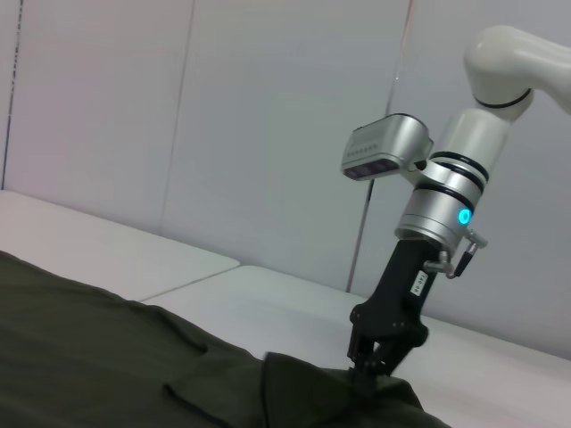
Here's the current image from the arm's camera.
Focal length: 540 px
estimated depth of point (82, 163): 1.023 m
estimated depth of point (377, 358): 0.463 m
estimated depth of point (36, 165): 1.065 m
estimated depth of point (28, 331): 0.526 m
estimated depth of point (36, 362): 0.472 m
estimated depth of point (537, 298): 0.764 m
